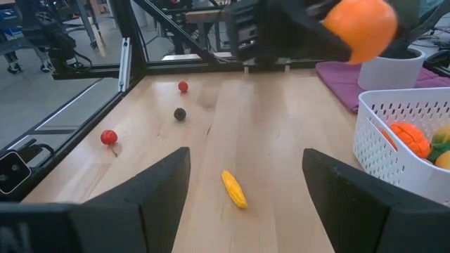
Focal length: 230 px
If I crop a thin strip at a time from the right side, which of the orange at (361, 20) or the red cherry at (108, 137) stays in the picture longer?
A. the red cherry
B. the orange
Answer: A.
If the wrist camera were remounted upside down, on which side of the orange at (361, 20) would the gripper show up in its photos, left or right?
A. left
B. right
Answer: B.
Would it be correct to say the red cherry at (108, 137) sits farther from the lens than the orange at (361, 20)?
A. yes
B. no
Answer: A.
